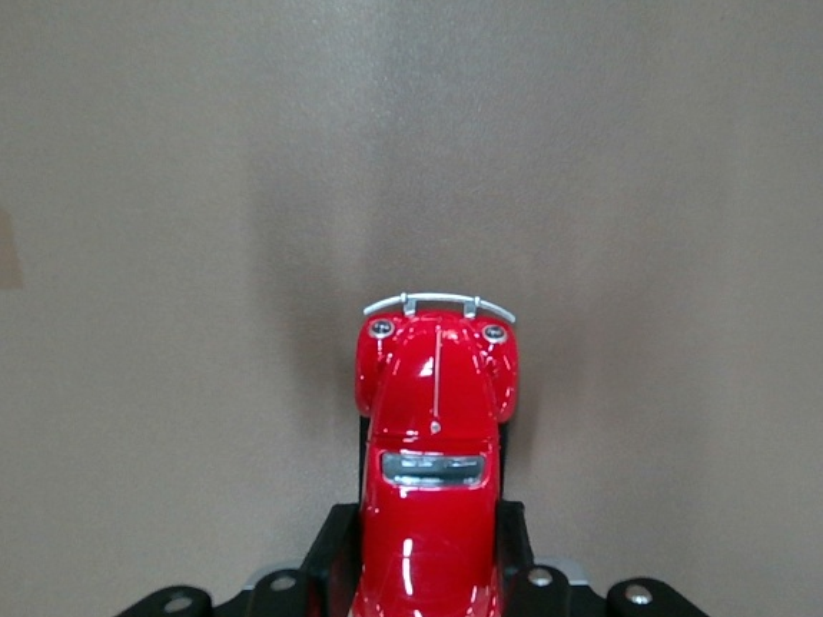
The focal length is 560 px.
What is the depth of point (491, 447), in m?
0.14
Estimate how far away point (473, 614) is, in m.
0.14
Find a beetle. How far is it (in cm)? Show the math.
Position in the image: (437, 368)
Edge pixels: (360, 475), (501, 477)
Size in the image = √((501 - 360)² + (477 - 475)²) = 141 px
Actual size ≈ 3.7 cm
Distance from the camera = focal length × actual size / size in the image = 560 × 3.7 / 141 = 14.7 cm
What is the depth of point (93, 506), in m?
0.17
